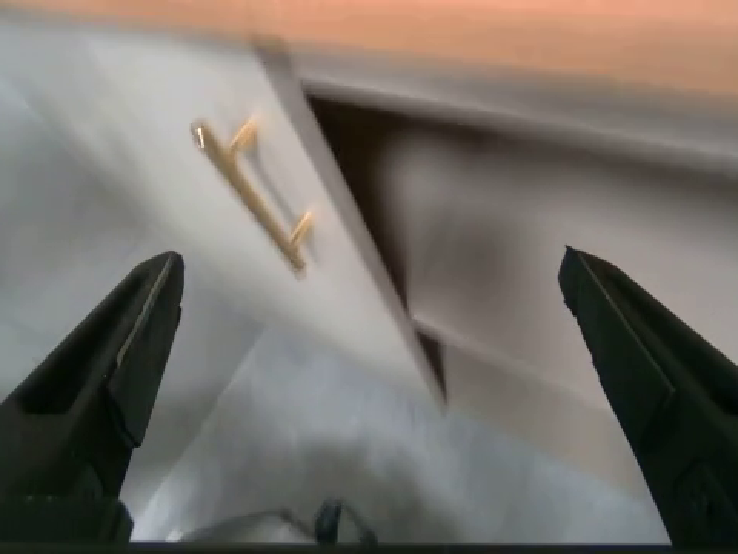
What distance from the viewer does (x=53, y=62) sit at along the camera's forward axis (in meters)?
0.367

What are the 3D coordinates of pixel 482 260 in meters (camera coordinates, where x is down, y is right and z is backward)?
(-0.016, 0.115, -0.525)

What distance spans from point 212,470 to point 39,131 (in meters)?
0.654

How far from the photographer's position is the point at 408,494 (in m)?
0.824

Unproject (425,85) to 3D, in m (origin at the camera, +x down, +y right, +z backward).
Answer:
(-0.076, 0.022, -0.201)

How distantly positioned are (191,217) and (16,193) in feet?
0.719

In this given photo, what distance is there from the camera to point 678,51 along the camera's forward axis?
116 millimetres

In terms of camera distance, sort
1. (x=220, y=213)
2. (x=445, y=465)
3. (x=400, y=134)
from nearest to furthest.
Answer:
(x=220, y=213) < (x=400, y=134) < (x=445, y=465)

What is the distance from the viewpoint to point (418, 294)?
524mm

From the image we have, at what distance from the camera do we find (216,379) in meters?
0.969

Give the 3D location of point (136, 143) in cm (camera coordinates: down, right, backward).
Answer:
(-11.6, -20.4, -42.8)

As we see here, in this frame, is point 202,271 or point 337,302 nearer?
point 337,302

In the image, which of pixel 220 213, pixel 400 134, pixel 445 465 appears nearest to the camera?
pixel 220 213

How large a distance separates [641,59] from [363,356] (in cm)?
59.7

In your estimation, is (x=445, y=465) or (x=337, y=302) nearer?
(x=337, y=302)

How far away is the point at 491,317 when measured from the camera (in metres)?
0.490

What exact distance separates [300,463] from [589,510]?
465 mm

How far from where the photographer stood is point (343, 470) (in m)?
0.869

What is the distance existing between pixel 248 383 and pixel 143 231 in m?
0.403

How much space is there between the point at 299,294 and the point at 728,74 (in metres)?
0.498

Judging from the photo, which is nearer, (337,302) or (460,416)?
(337,302)

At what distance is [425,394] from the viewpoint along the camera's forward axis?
2.235ft

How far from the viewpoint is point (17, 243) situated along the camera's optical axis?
0.582m
